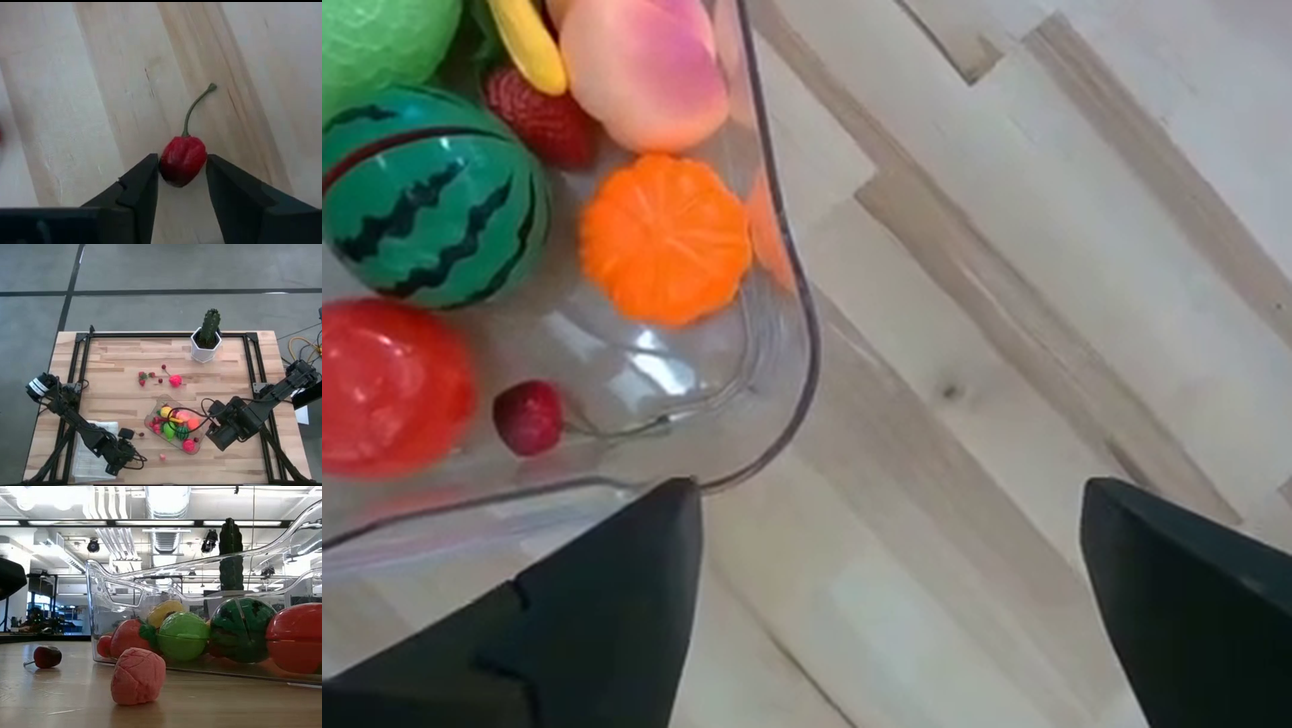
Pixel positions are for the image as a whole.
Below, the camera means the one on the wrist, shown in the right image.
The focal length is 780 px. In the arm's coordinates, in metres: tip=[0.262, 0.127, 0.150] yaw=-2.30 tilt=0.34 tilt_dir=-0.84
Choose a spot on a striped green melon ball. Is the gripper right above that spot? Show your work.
Striped green melon ball: at (426, 194)
Spot straight below the gripper: (852, 418)
Gap right in the picture ~ -0.113 m
Gap up in the picture ~ 0.062 m
Picture right, in the arm's axes = (cos(yaw), sin(yaw)) = (cos(-2.30), sin(-2.30)) = (-0.666, -0.746)
Picture up, in the arm's axes = (-sin(yaw), cos(yaw)) = (0.746, -0.666)
Move = gap right * picture right + gap up * picture up = -0.113 * (-0.666, -0.746) + 0.062 * (0.746, -0.666) = (0.122, 0.043) m
New position = tip + move = (0.262, 0.127) + (0.122, 0.043) = (0.384, 0.170) m
Length of the move = sqrt(0.122**2 + 0.043**2) = 0.129 m
Lined up (within 0.02 m)? 0.129 >= 0.02, so no
